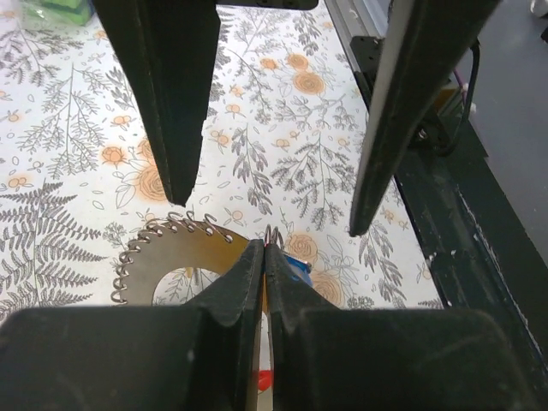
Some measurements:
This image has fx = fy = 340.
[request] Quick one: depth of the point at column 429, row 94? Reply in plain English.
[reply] Close to 7.8 centimetres.
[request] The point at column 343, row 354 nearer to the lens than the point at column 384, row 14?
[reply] yep
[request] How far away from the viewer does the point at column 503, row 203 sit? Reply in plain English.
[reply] The point at column 503, row 203 sits about 35.7 centimetres away.
